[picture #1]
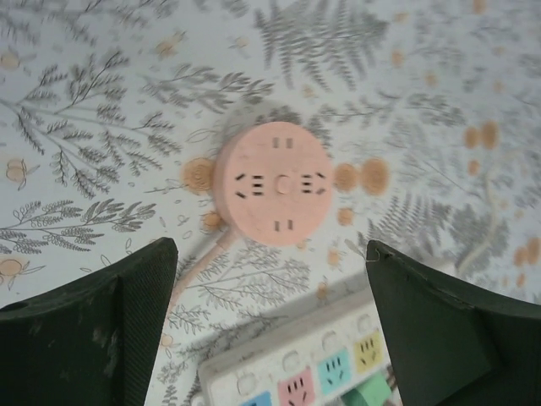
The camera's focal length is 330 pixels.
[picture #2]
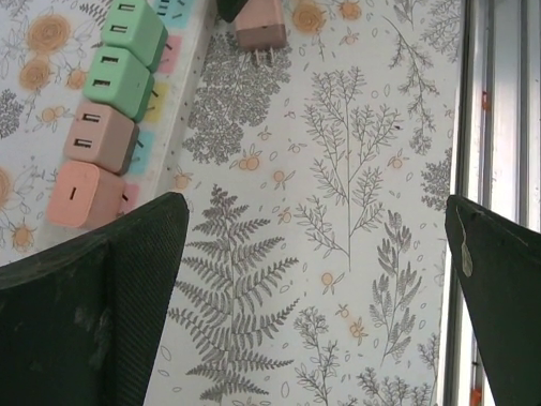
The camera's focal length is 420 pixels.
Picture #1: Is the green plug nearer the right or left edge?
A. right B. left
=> A. right
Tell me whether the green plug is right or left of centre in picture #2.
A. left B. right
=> A. left
